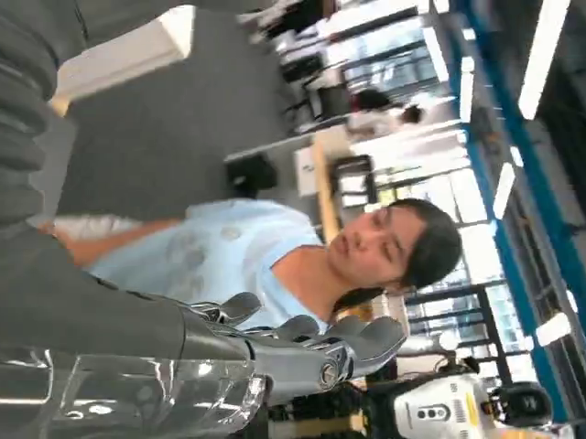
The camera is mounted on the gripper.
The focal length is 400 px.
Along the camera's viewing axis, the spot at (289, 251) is 78.7 cm out.
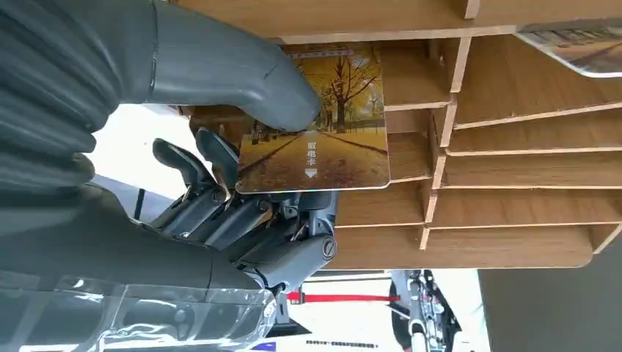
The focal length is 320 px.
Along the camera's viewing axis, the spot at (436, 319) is 191.2 cm out.
